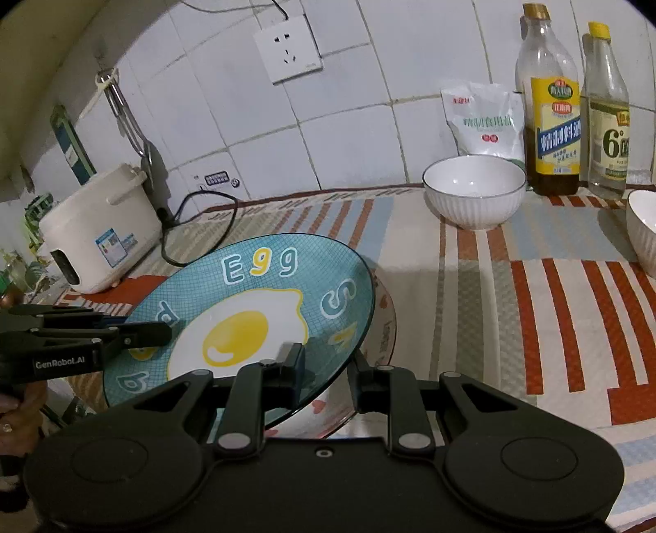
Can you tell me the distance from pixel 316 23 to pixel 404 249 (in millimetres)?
344

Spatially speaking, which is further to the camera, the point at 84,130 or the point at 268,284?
the point at 84,130

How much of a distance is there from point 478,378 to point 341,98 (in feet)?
1.332

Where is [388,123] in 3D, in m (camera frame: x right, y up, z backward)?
(0.096, 0.237, -0.399)

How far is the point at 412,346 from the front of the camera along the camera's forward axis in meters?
0.230

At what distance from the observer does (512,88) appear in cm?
29.2

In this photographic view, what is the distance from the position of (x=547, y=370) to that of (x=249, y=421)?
21.0 cm

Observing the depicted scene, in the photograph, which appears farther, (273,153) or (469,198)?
(273,153)

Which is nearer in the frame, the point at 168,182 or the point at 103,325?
the point at 103,325

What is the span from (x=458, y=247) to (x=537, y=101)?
0.218m

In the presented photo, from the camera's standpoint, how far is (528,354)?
18.6cm

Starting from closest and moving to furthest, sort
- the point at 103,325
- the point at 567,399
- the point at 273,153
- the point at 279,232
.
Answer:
the point at 567,399 → the point at 103,325 → the point at 279,232 → the point at 273,153

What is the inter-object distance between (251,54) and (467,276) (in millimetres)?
442

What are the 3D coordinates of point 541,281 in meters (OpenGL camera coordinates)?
(0.200, 0.002, -0.227)

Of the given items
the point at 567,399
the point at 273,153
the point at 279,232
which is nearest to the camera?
the point at 567,399

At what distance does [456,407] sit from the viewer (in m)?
0.068

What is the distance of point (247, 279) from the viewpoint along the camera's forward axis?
0.241 metres

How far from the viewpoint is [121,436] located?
5.1 centimetres

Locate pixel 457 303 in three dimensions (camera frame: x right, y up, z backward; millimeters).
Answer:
(117, -17, -247)

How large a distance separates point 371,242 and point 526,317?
19.7 centimetres

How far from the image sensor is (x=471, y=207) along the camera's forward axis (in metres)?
0.268

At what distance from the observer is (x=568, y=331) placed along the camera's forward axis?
0.599ft

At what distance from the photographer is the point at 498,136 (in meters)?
0.319
